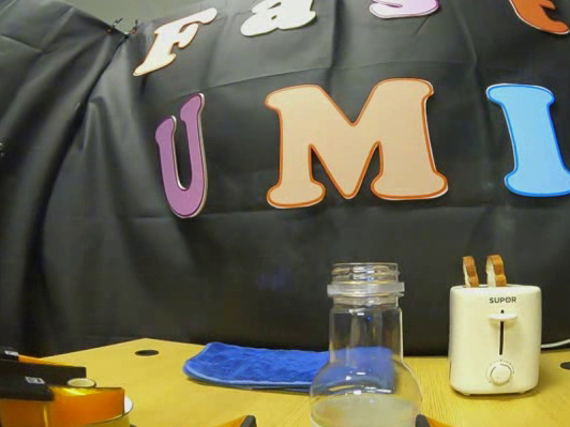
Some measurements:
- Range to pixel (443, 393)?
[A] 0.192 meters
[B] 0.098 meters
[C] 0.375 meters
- [C]
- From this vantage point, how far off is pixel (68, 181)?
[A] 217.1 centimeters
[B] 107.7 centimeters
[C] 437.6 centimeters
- [B]
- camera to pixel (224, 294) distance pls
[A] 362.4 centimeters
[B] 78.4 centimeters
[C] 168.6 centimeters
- [B]
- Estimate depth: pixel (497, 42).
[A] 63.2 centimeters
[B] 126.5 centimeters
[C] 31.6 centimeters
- [A]
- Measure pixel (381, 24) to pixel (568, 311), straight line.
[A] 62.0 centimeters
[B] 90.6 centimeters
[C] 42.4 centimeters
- [B]
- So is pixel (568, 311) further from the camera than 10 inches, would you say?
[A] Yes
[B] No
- [A]
